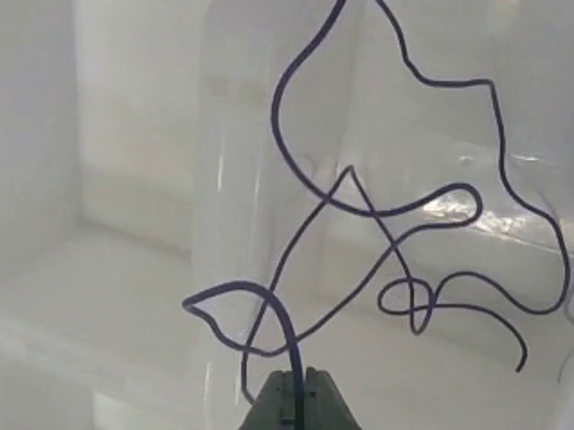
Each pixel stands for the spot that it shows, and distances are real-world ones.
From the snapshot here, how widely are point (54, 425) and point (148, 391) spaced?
0.425ft

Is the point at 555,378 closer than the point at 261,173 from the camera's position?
No

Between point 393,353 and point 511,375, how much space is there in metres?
0.05

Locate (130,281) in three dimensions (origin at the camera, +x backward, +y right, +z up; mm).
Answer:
(-306, -68, -29)

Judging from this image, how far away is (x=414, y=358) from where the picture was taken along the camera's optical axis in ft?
0.92

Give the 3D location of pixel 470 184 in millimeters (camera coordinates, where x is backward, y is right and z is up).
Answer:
(-263, 69, 11)

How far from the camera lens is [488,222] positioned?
266 mm

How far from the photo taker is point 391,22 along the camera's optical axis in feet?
0.82

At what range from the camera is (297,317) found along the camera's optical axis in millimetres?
290

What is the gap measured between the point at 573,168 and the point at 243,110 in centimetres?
12.1

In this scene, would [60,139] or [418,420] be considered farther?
[60,139]

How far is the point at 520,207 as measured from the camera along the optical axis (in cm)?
25.9

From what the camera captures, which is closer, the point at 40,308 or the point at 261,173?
the point at 261,173

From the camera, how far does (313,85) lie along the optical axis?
0.737ft

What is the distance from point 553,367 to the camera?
0.895ft

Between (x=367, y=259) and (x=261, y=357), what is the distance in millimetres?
70

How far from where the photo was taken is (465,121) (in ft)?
0.84
